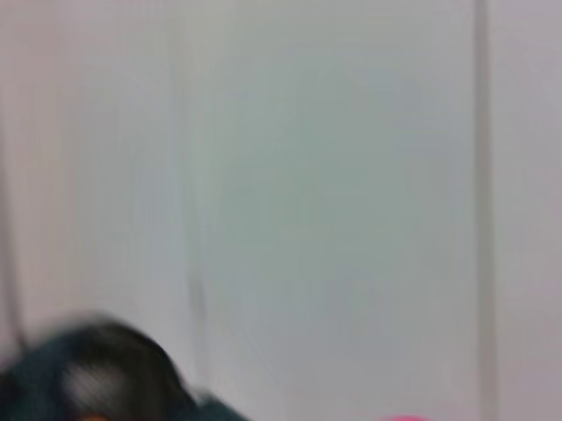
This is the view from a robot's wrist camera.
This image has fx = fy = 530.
The spot at (x=263, y=382) and the spot at (x=446, y=362): which of them is farther from the lens? Return JSON. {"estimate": "spot at (x=263, y=382)"}
what is distance of the spot at (x=86, y=90) to the camera
Measure in inches. Return JSON. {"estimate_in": 28.7}
Camera distance of the spot at (x=446, y=241), in inches? Return JSON. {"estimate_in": 14.4}
What's the camera depth reading for the spot at (x=127, y=223), in inches? Return JSON. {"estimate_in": 27.4}
Find the distance between the spot at (x=263, y=382) and the spot at (x=54, y=59). Measure in inches. Return JSON. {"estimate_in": 22.5}
How far is the spot at (x=54, y=59) from me, looking through this camera, in inches? Return JSON. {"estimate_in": 31.2}
